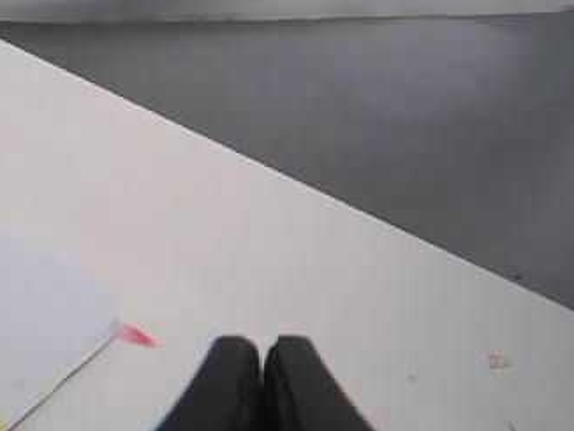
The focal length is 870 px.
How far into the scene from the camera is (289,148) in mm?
1015

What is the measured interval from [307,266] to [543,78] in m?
0.413

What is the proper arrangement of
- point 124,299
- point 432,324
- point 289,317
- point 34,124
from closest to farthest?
point 124,299 < point 289,317 < point 432,324 < point 34,124

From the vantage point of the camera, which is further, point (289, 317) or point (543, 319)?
point (543, 319)

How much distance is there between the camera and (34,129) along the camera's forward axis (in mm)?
636

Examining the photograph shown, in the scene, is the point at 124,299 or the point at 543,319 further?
the point at 543,319

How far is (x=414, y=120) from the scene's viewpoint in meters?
0.949

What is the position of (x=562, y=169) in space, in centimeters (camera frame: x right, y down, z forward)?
(28.4, -4.8, 91.4)

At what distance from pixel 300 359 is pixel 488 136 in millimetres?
851

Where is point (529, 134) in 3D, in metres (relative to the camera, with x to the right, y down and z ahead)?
(0.250, -0.084, 0.912)

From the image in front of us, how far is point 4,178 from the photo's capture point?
55.7 cm

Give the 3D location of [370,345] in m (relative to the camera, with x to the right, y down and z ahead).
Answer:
(0.051, 0.080, 0.540)

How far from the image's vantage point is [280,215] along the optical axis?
656 mm

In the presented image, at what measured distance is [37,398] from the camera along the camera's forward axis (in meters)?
0.398

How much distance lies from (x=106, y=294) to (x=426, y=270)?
0.875ft

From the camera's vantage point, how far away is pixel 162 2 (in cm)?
99.3

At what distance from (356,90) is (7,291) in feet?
1.897

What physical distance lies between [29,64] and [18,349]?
0.384m

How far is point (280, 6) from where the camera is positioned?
37.36 inches

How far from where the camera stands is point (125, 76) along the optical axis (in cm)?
105.4

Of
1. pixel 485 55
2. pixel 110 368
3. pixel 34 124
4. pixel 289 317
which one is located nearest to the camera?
pixel 110 368

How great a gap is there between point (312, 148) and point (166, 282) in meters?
0.508

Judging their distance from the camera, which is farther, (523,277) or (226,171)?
(523,277)
